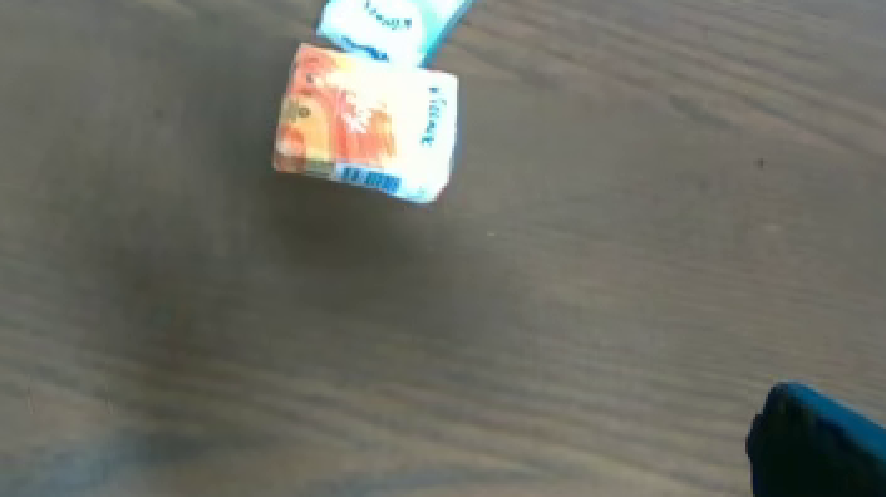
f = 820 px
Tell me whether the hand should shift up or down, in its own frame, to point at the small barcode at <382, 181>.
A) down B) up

A

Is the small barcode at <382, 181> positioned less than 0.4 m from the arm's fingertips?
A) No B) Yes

B

